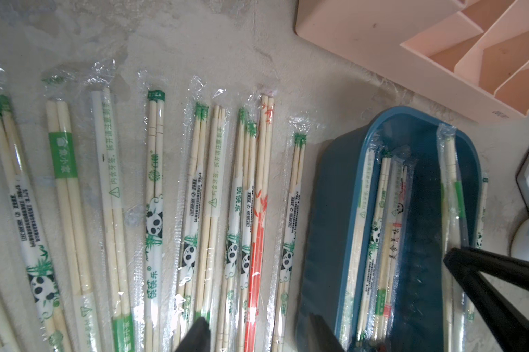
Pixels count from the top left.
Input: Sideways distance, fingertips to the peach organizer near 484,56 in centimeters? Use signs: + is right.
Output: 25.9
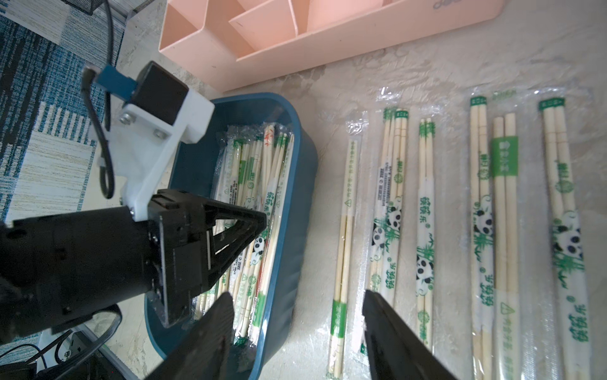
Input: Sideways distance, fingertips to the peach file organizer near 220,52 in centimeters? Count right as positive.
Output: -9.2
